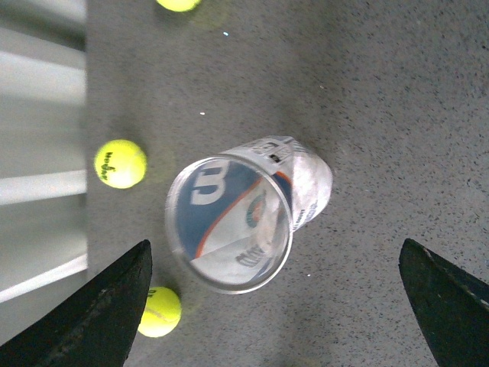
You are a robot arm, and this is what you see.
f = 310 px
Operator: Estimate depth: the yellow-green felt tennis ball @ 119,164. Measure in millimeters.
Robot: Its depth is about 405 millimeters.
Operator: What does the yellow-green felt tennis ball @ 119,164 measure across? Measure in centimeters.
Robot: roughly 6.8 centimeters
